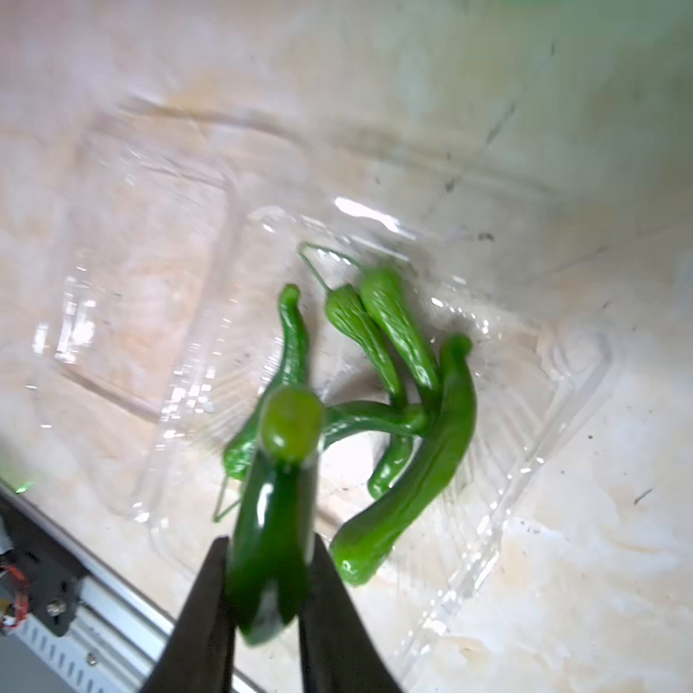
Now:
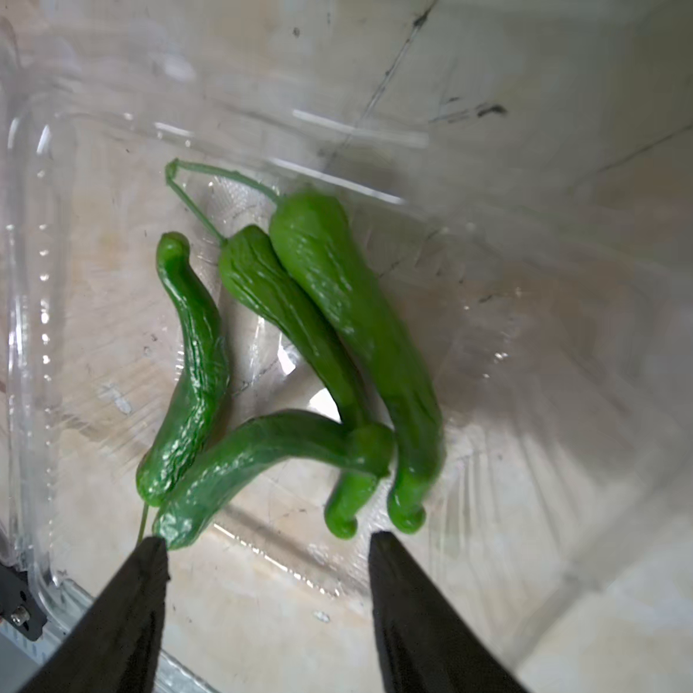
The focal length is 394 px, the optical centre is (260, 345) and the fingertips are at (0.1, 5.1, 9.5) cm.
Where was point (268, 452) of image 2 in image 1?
[343, 428]
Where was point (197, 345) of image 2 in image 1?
[292, 359]
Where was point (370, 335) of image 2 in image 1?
[416, 353]
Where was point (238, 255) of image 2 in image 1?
[341, 300]
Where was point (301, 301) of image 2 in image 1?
[374, 330]
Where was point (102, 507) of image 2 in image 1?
[171, 495]
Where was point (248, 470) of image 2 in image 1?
[330, 439]
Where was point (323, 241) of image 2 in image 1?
[394, 295]
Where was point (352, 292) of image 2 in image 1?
[409, 326]
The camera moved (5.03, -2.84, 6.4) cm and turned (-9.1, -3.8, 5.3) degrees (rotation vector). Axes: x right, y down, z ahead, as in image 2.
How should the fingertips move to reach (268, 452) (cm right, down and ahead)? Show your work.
Match in image 1: (343, 428)
Lens distortion: small
Corrected for the turn = (343, 428) rotated by (9.1, 3.8, -5.3) degrees = (373, 356)
Parallax in x = 373 - 268 = 105 px
Pixels from centre = 373 - 260 = 113 px
Depth = (focal length * move right - pixels from centre * move ahead) / parallax = (394 * 5.03 - 113 * 6.4) / 105 = (1981.82 - 723.2) / 105 = 1258.62 / 105 = 12.0 cm
Right of the camera ≈ 0.2 cm
Down from the camera ≈ 3.0 cm
Offset = (right, down, depth) - fingertips = (0.2, 3.0, 12.0) - (0.1, 5.1, 9.5) = (0.1, -2.1, 2.5) cm
Would the fingertips close on that exact spot? no
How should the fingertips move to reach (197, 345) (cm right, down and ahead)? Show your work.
Match in image 1: (292, 359)
Lens distortion: small
Corrected for the turn = (292, 359) rotated by (9.1, 3.8, -5.3) degrees = (317, 292)
Parallax in x = 317 - 197 = 120 px
Pixels from centre = 317 - 260 = 57 px
Depth = (focal length * move right - pixels from centre * move ahead) / parallax = (394 * 5.03 - 57 * 6.4) / 120 = (1981.82 - 364.8) / 120 = 1617.02 / 120 = 13.5 cm
Right of the camera = (x - centre x) * depth / focal length = (197 - 260) * 13.5 / 394 = -2.2 cm
Down from the camera = (y - centre y) * depth / focal length = (345 - 345) * 13.5 / 394 = 0.0 cm
Offset = (right, down, depth) - fingertips = (-2.2, 0.0, 13.5) - (0.1, 5.1, 9.5) = (-2.3, -5.1, 4.0) cm
Would the fingertips close on that exact spot? no
